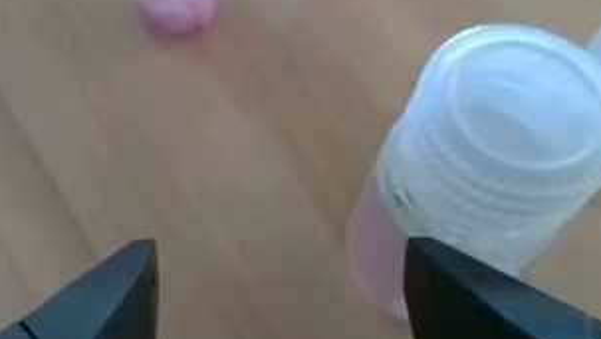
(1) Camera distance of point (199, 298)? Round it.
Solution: about 6 in
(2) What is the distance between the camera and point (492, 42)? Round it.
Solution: about 4 in
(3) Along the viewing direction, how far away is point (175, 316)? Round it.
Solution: about 5 in
